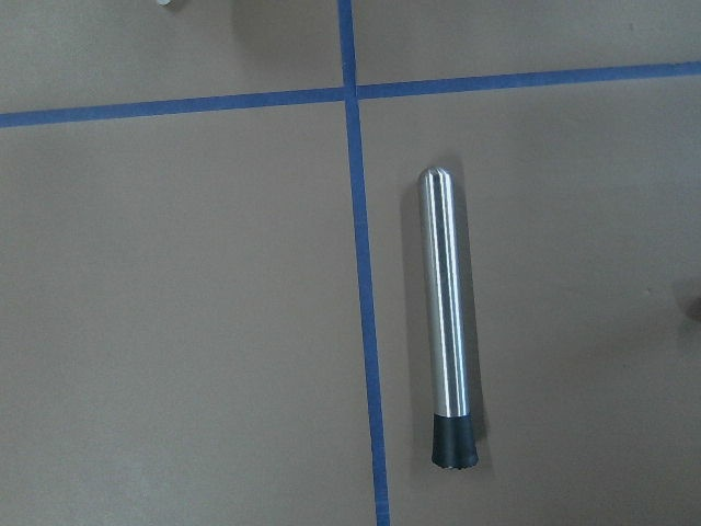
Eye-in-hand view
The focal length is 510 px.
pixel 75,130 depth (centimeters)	37
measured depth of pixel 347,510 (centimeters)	38
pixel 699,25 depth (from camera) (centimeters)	37
